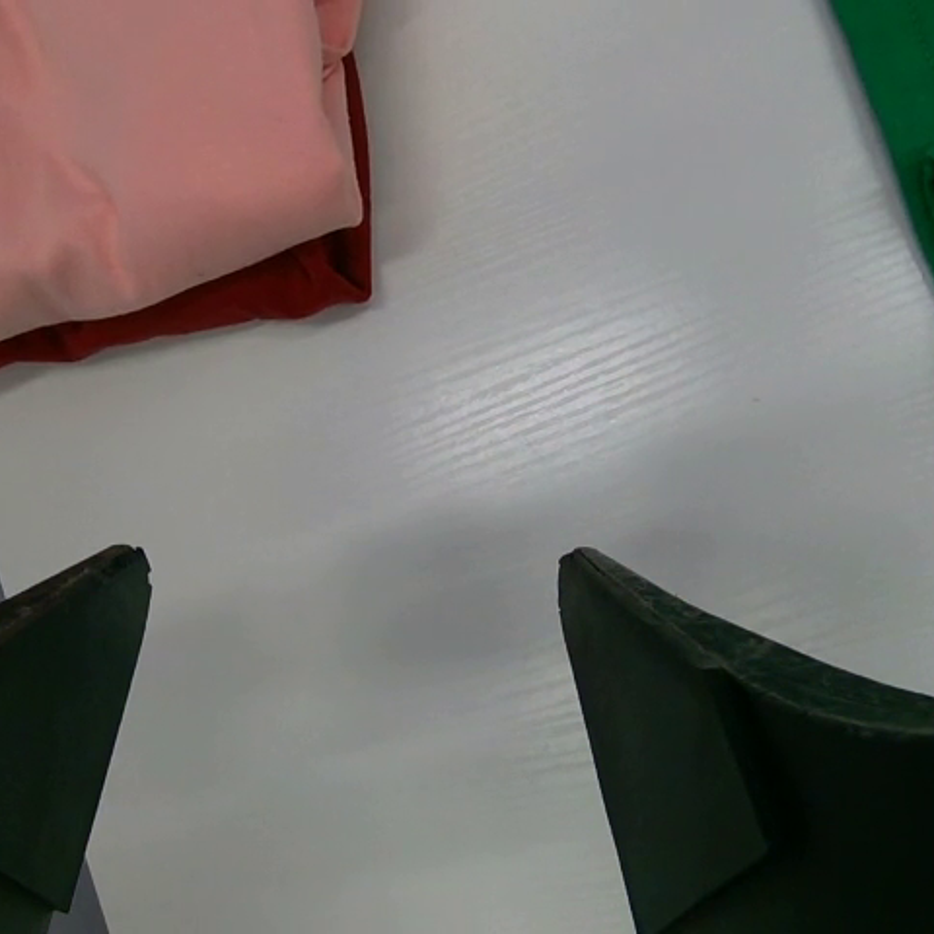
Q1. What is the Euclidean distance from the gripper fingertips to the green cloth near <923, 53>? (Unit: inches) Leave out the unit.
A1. 7.5

